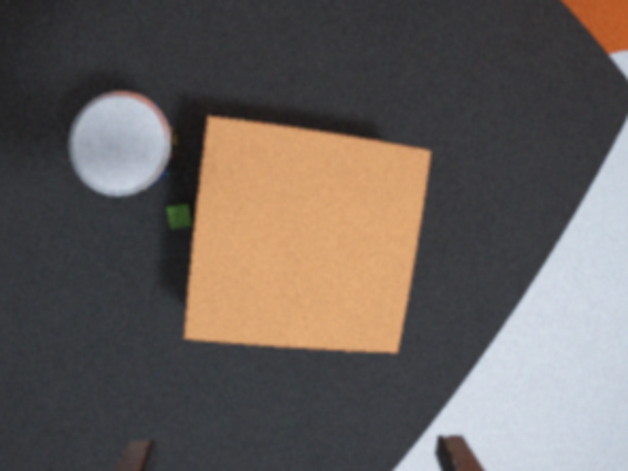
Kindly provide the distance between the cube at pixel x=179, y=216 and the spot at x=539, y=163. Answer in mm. 386 millimeters.
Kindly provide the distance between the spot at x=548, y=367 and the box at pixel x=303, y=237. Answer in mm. 1333 millimeters.
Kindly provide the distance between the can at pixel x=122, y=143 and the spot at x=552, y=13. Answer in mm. 483 millimeters.
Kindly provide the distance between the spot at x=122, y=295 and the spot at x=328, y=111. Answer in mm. 260 millimeters.
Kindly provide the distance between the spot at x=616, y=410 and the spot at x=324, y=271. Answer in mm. 1676 millimeters.
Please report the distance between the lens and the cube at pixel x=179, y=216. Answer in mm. 443 millimeters.
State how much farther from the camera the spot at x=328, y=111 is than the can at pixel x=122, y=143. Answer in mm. 139 millimeters.
